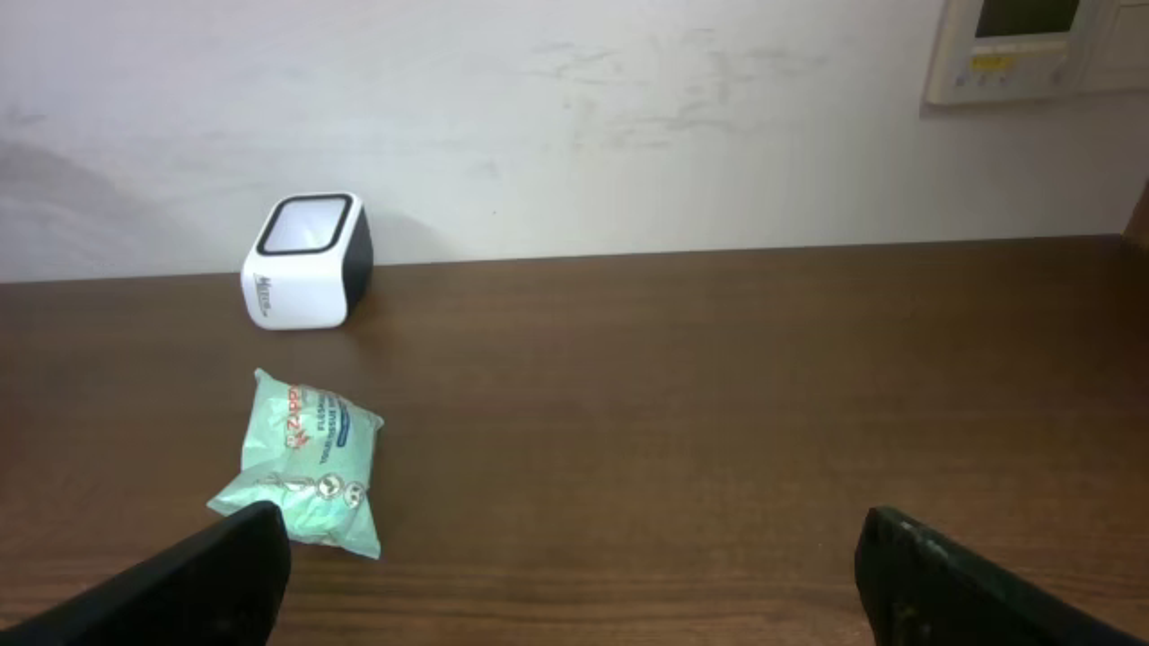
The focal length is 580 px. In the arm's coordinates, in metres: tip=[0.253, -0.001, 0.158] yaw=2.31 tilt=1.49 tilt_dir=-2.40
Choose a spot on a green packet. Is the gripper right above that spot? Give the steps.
Green packet: pixel (309, 442)
Where the gripper would land: below the picture
Offset right in the picture ~ -0.146 m
Offset up in the picture ~ 0.172 m
Picture right, in the arm's axes = (cos(yaw), sin(yaw)) = (cos(2.31), sin(2.31)) = (-0.674, 0.739)
Picture up, in the arm's axes = (-sin(yaw), cos(yaw)) = (-0.739, -0.674)
Move = offset right * picture right + offset up * picture up = -0.146 * (-0.674, 0.739) + 0.172 * (-0.739, -0.674) = (-0.029, -0.224) m
New position = tip + move = (0.253, -0.001) + (-0.029, -0.224) = (0.224, -0.225) m
Distance to move = sqrt((-0.029)**2 + (-0.224)**2) = 0.226 m
Lined up (within 0.02 m)? 0.226 >= 0.02, so no
